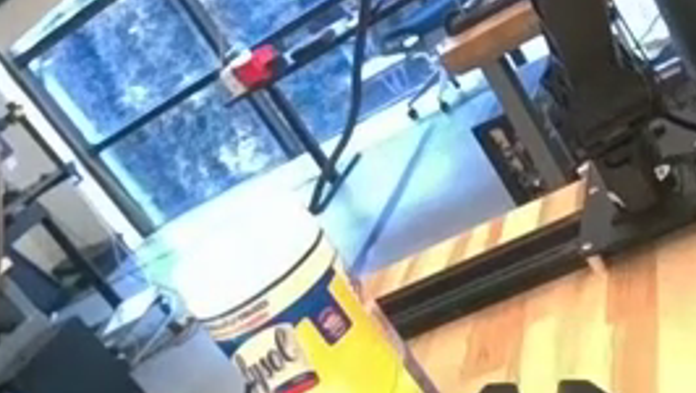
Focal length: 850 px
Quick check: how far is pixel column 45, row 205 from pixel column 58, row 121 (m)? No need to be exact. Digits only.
0.69
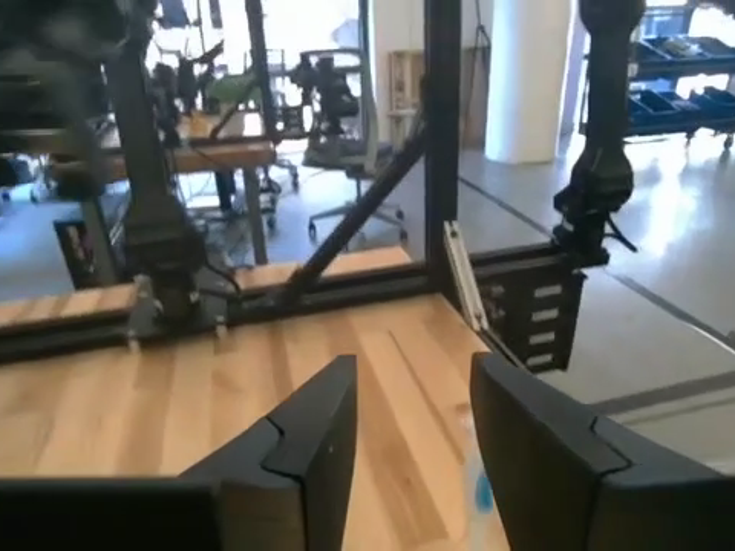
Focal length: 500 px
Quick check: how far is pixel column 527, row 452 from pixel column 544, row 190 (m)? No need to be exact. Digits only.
4.18
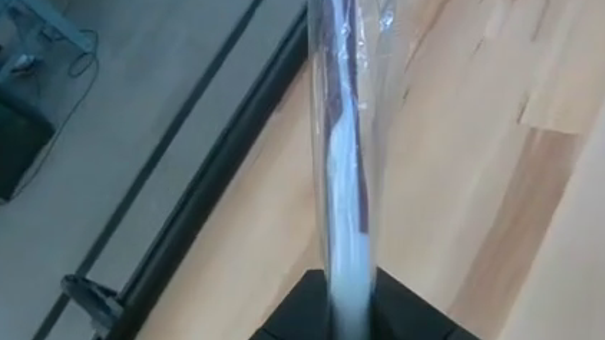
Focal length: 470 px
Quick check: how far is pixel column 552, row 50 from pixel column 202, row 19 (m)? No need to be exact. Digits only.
2.26
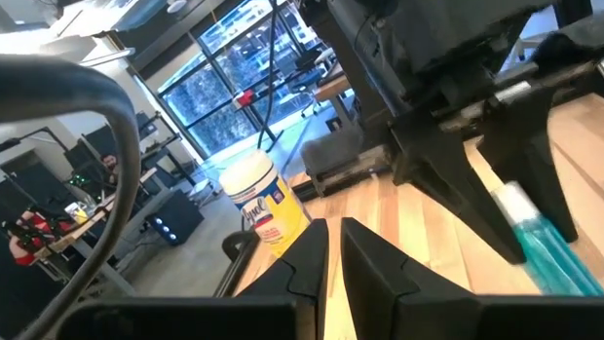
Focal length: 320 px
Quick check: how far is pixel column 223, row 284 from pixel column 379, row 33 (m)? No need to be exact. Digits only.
0.62
